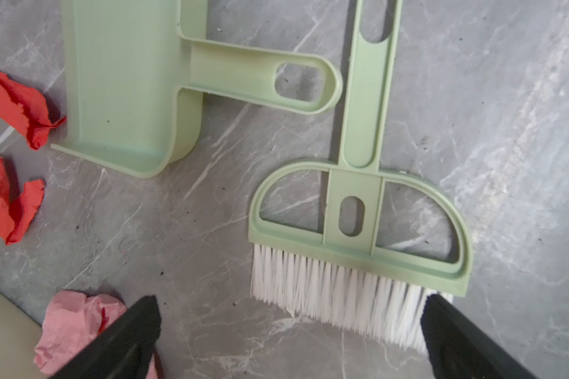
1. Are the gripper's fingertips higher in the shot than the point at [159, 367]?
Yes.
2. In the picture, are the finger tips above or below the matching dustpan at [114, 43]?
The finger tips appear below the matching dustpan at [114, 43] in the picture.
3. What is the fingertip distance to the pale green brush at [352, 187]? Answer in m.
Around 0.064 m to the pale green brush at [352, 187].
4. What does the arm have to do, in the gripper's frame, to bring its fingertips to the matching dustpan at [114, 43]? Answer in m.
To get to the matching dustpan at [114, 43]: 0.105 m to the left, 0.070 m up and 0.116 m forward.
